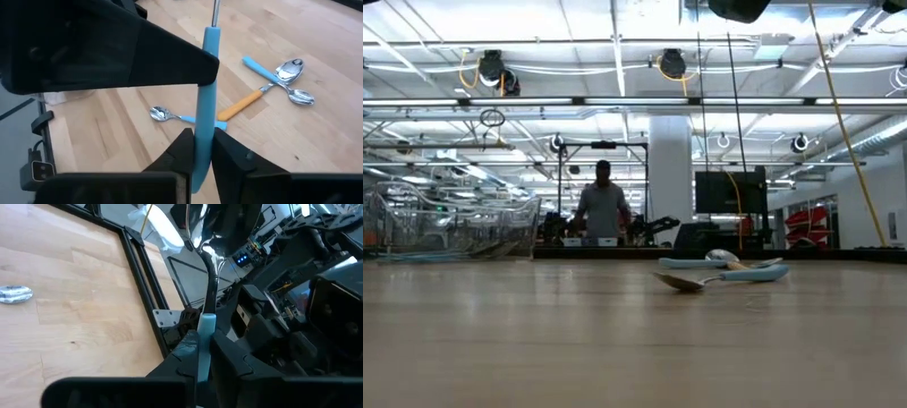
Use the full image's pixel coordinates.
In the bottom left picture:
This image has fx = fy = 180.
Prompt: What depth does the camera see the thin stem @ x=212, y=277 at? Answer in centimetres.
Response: Around 11 cm.

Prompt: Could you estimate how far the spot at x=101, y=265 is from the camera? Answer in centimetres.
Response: The camera is 44 cm from the spot at x=101, y=265.

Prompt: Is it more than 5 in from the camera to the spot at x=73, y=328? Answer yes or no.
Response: Yes

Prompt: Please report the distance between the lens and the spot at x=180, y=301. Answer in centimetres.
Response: It's 63 cm away.

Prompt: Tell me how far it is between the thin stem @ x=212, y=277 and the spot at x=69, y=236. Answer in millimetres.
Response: Just about 433 mm.

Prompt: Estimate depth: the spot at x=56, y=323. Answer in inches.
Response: About 12 in from the camera.

